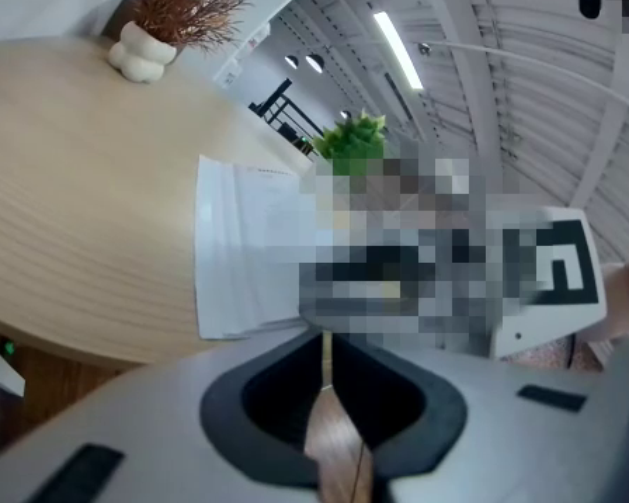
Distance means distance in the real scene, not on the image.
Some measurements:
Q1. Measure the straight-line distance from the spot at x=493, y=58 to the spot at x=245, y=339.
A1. roughly 310cm

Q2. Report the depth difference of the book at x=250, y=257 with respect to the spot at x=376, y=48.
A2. roughly -227cm

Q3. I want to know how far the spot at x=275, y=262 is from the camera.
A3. roughly 21cm

